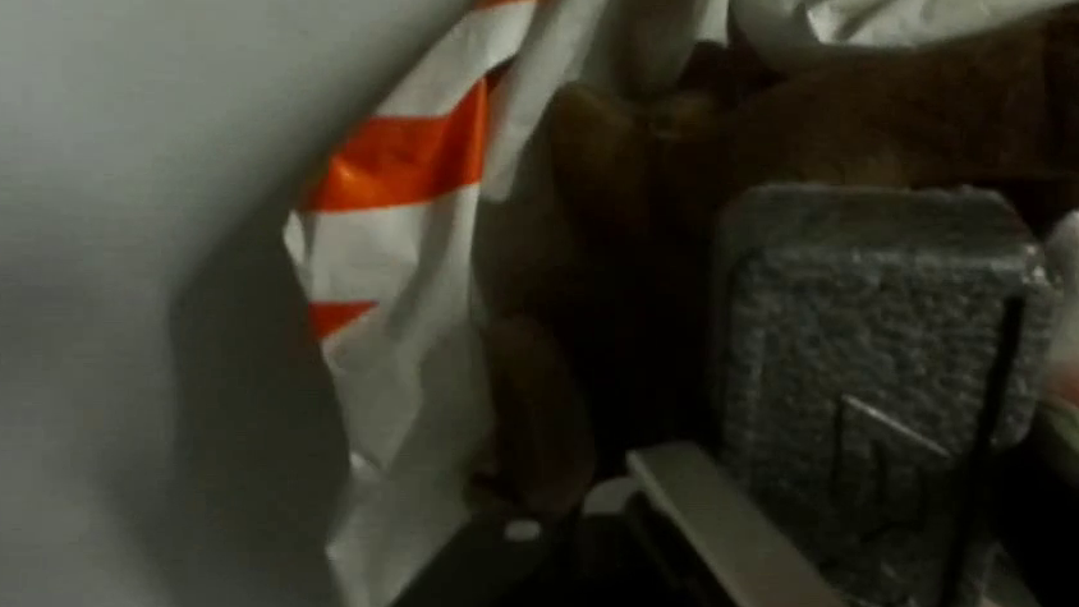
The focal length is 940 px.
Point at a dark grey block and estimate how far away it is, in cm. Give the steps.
Location: (855, 291)
Edge pixels: (717, 418), (1031, 425)
Apparent span = √((1031 - 717)² + (425 - 418)²) = 314 px
True span ≈ 4.8 cm
Distance from the camera = focal length · true span / apparent span = 940 · 4.8 / 314 = 14.4 cm
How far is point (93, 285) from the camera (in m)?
0.292
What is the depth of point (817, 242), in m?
0.133
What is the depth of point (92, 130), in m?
0.249
